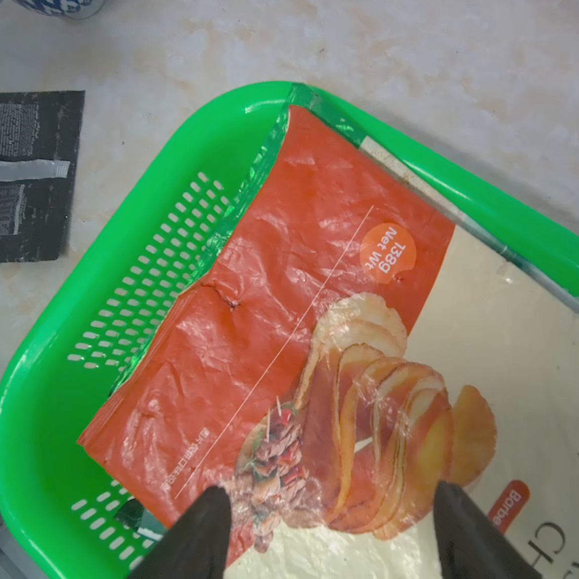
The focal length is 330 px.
which direction should the robot hand go, and how much, to face the orange-and-cream bag seen at (276, 295) straight on
Answer in cm.
Shift it 2.9 centimetres to the left and 1.9 centimetres up.
From the wrist camera view, is the green basket seen at (36, 397) on the gripper's left side? Return a boolean.
true
Depth of the orange-and-cream bag seen at (276, 295) from the viewer in cm?
Estimated at 16.1 centimetres.
Estimate how much forward motion is left before the fingertips draw even with the green basket seen at (36, 397). Answer in cm.
I'd say 7.1 centimetres.
